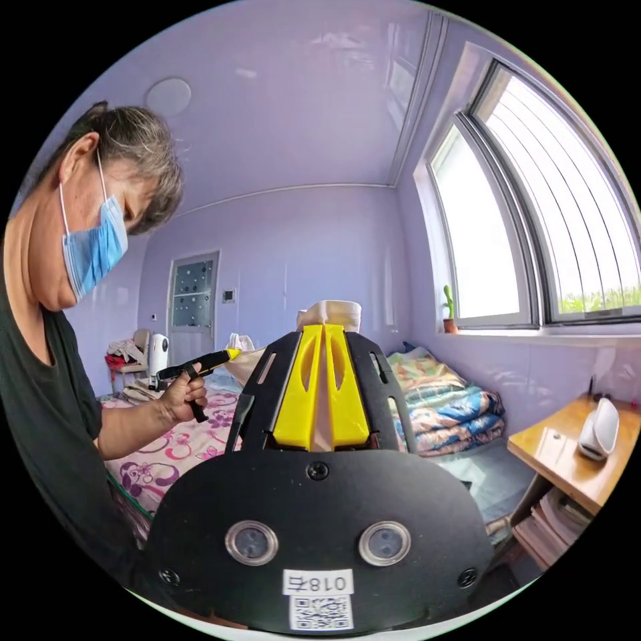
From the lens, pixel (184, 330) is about 192.8 centimetres away.
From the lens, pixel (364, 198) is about 179.9 centimetres away.
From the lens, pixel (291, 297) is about 180.7 centimetres away.
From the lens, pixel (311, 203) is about 184.2 centimetres away.
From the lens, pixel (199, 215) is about 197.3 centimetres away.
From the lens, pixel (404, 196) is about 157.8 centimetres away.
